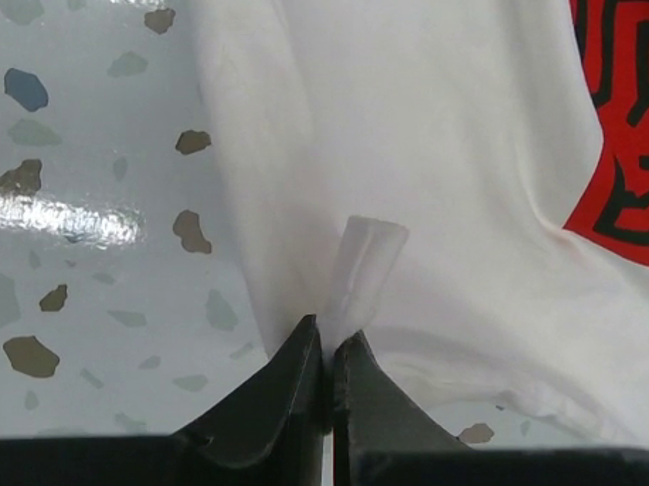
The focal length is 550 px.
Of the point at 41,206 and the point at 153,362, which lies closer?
the point at 41,206

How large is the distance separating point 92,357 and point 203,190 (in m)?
0.082

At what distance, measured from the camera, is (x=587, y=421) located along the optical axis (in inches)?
10.97

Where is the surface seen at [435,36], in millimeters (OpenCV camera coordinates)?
(45, -83, 218)

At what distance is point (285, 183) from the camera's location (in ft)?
0.719

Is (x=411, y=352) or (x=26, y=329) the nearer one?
(x=26, y=329)

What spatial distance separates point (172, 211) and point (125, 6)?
0.075 meters

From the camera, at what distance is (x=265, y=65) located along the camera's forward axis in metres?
0.209

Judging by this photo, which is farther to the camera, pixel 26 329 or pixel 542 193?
pixel 542 193

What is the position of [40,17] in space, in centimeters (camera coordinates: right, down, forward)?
(-9.8, -7.8, 19.6)

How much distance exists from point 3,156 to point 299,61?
0.113 metres

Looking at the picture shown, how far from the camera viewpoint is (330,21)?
0.211m

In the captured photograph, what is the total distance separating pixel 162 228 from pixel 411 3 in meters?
0.132

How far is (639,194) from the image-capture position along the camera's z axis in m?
0.250

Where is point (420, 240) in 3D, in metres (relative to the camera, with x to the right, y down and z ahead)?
(0.042, -0.001, 0.239)

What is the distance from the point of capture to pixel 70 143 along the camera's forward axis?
8.16 inches

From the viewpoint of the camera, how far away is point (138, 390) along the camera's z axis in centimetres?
23.5

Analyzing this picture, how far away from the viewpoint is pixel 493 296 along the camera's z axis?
0.827ft

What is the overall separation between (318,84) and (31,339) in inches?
5.91

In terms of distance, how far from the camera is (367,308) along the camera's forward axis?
140 millimetres

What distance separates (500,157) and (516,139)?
0.010m
